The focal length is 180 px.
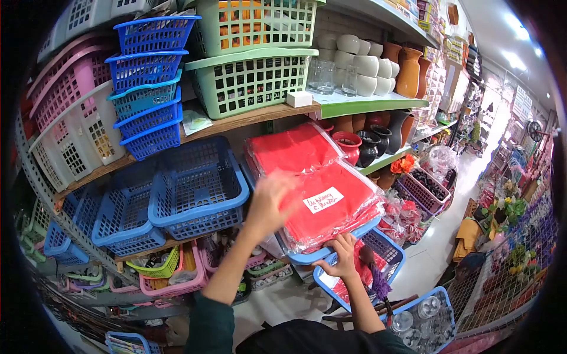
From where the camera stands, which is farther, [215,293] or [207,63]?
[215,293]

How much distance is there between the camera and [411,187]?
1119mm

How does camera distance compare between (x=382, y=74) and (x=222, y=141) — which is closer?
(x=382, y=74)

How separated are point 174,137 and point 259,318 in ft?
4.822

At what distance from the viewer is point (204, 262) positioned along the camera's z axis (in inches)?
28.24

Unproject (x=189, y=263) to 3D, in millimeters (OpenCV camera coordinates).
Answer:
(-428, 386, 640)

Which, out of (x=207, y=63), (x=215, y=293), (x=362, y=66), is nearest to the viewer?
(x=207, y=63)

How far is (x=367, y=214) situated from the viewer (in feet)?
1.359

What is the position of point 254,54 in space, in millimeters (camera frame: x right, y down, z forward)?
(-63, -227, 281)

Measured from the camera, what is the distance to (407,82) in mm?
657

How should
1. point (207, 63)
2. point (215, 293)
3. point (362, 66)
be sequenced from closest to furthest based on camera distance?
point (207, 63) → point (215, 293) → point (362, 66)

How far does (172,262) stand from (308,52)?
791 millimetres

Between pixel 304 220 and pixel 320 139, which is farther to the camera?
pixel 320 139

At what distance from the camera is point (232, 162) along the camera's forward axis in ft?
1.966

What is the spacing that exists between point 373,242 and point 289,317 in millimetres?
919

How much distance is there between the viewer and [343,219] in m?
0.388

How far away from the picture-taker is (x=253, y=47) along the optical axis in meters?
0.274

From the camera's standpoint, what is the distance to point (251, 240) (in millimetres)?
337

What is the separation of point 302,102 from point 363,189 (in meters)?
0.275

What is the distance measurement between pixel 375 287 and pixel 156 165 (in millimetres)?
1043

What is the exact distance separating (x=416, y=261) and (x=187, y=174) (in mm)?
1958

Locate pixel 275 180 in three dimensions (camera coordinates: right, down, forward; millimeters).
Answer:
(-26, 10, 380)

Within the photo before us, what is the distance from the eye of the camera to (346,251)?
36.2cm
